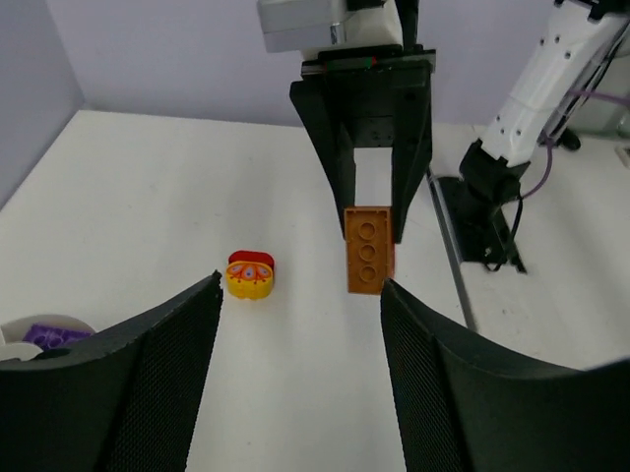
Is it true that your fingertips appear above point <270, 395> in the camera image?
Yes.

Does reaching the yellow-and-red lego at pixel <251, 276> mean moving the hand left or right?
My answer: left.

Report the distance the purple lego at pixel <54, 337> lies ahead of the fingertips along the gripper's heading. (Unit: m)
Something like 0.082m.

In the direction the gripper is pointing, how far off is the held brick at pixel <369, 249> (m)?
Around 0.089m to go.

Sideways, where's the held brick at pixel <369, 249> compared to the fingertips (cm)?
Estimate: 4.5cm right.

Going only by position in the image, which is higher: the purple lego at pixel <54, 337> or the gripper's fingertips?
The gripper's fingertips are higher in the image.

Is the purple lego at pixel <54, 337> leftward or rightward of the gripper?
Left, no doubt.

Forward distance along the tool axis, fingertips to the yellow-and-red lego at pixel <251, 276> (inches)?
8.1in ahead.

